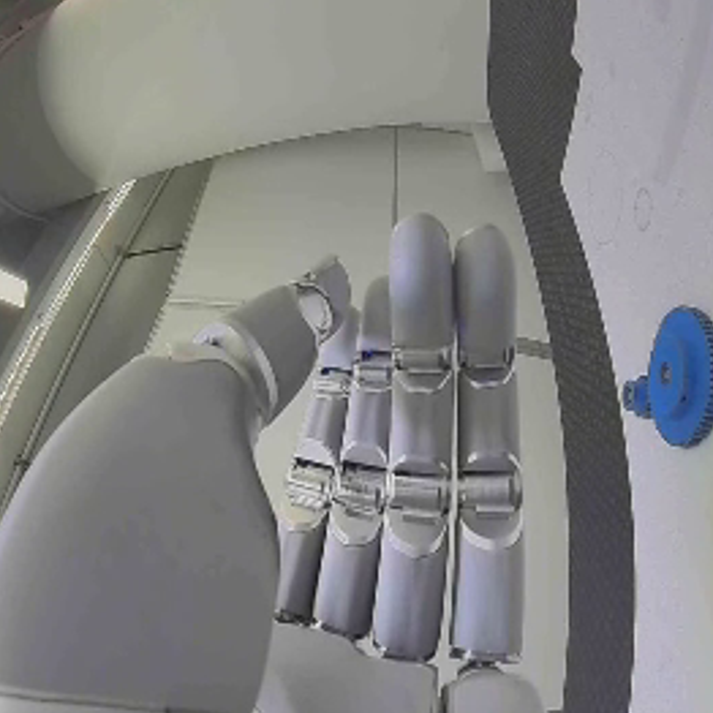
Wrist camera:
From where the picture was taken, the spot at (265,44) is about 112 cm away.
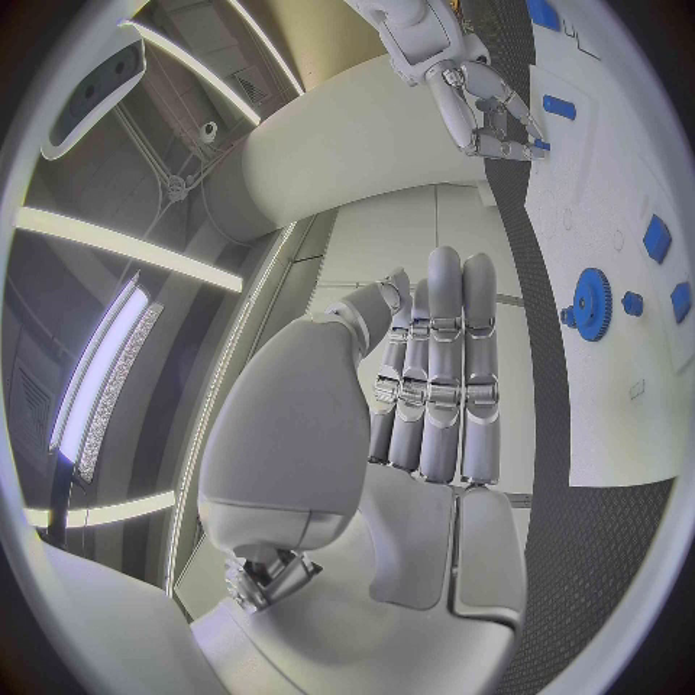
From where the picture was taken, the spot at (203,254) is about 142 cm away.
